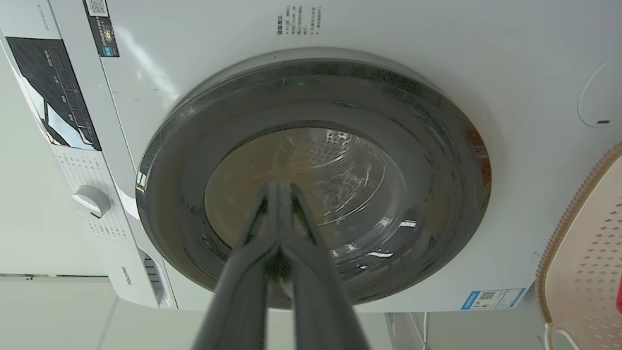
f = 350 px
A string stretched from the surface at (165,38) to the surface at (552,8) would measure 423 millimeters.
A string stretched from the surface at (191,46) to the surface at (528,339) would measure 870 millimeters.
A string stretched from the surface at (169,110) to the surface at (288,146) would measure 180 millimeters.
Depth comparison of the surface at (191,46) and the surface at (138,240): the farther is the surface at (138,240).
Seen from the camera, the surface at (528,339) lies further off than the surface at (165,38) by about 407 millimeters.
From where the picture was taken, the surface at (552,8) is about 394 millimeters away.
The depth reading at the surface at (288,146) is 524 millimeters.
